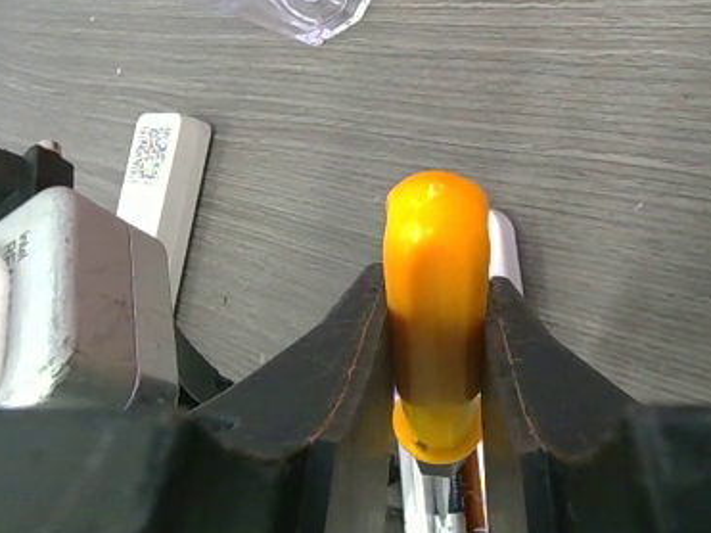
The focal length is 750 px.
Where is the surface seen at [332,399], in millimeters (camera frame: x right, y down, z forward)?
(-2, 15, 86)

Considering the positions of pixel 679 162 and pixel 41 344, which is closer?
pixel 41 344

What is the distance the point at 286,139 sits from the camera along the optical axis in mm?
333

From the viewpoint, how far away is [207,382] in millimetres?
214

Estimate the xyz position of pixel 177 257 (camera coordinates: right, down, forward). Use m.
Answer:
(-0.081, -0.005, 0.361)

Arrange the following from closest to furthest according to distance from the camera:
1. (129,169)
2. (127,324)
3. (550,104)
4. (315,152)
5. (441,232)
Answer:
(441,232) < (127,324) < (550,104) < (315,152) < (129,169)

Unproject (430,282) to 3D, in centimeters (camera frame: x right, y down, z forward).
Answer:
(1.1, 0.2, 10.9)

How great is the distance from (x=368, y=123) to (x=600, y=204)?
0.355ft

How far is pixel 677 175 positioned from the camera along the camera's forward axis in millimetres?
215

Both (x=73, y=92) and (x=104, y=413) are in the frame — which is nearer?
(x=104, y=413)

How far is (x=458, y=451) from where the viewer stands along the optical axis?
5.75 inches

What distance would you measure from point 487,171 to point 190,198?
0.520 ft

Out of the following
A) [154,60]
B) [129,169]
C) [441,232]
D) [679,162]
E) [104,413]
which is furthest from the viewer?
[154,60]

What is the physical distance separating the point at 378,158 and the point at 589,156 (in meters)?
0.09

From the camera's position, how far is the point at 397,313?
0.12 meters

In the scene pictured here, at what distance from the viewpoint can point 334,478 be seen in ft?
0.19

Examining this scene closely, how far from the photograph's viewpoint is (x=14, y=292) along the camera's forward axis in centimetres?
12.2

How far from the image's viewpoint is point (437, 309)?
0.11 metres

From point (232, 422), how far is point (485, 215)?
4.8 centimetres

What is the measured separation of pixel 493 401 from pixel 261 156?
27.2 centimetres

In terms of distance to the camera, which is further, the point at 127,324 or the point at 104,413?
the point at 127,324

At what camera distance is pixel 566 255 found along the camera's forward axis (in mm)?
237

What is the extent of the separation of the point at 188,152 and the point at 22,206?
23.0 centimetres
